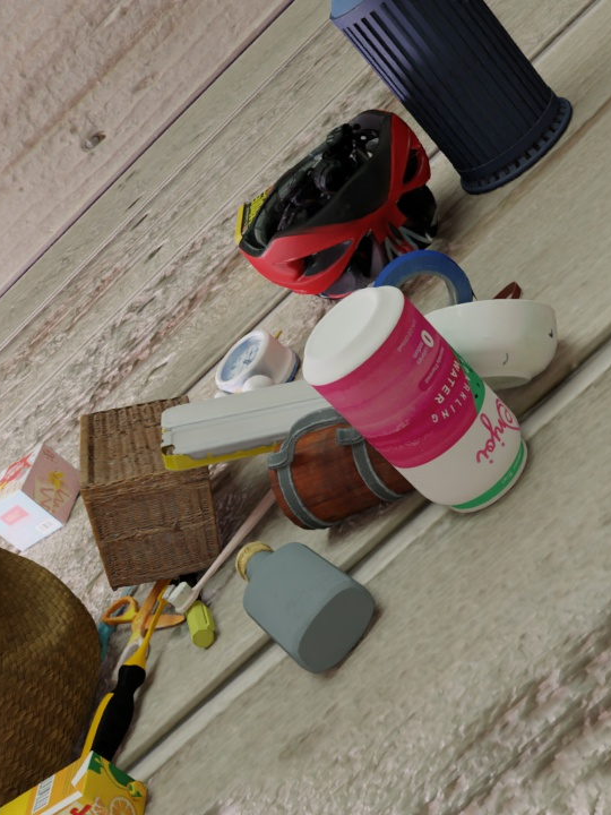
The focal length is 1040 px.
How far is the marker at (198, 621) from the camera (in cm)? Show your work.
Opposite edges: (194, 601), (209, 647)
True span parallel to the image plane ≈ 4.4 cm
Span in the image = √((209 - 194)² + (647 - 601)²) = 48 px
Distance from the camera = focal length × true span / span in the image = 1040 × 4.4 / 48 = 95.3 cm
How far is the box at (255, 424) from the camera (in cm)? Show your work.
Opposite edges: (161, 441), (329, 405)
True span parallel to the image plane ≈ 15.5 cm
Span in the image = √((329 - 161)² + (441 - 405)²) = 172 px
Distance from the camera = focal length × true span / span in the image = 1040 × 15.5 / 172 = 93.7 cm
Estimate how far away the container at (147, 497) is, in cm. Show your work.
Opposite edges: (130, 406), (163, 579)
True span parallel to the image plane ≈ 17.1 cm
Span in the image = √((163 - 130)² + (579 - 406)²) = 176 px
Distance from the camera = focal length × true span / span in the image = 1040 × 17.1 / 176 = 101.0 cm
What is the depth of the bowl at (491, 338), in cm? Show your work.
Opposite edges: (427, 320), (556, 320)
True span parallel to the image plane ≈ 9.8 cm
Span in the image = 556 - 427 = 129 px
Distance from the camera = focal length × true span / span in the image = 1040 × 9.8 / 129 = 79.0 cm
